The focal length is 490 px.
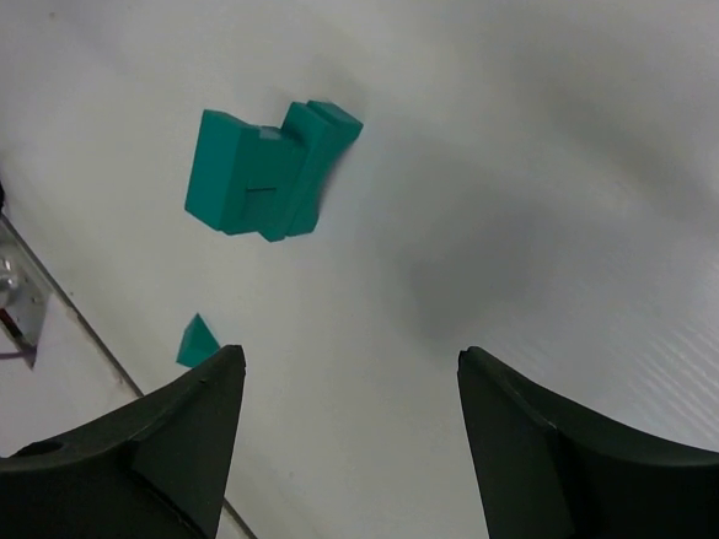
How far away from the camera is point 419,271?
273mm

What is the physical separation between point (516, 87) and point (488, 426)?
0.567 ft

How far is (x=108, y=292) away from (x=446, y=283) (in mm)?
334

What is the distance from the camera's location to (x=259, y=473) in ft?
1.238

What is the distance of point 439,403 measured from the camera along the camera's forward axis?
0.920ft

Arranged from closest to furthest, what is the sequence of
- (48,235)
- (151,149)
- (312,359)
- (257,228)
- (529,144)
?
1. (529,144)
2. (257,228)
3. (312,359)
4. (151,149)
5. (48,235)

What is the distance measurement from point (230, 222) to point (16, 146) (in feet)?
1.285

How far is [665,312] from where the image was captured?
0.212m

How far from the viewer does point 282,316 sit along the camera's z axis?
1.096ft

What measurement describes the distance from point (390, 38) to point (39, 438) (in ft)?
1.995

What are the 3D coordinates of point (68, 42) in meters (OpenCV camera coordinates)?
(-0.244, -0.191, 0.407)

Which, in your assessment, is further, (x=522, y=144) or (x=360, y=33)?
(x=360, y=33)

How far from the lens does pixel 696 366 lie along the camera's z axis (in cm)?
20.9

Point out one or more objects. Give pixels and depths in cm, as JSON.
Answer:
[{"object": "tower", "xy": [266, 168], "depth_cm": 23.4}, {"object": "block", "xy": [196, 341], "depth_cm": 36.8}]

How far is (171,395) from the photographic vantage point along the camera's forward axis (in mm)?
100

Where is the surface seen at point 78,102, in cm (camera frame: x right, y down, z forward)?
(-24.2, -14.3, 41.6)

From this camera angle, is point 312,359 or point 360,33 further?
point 312,359

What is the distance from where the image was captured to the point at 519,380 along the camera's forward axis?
4.39 inches
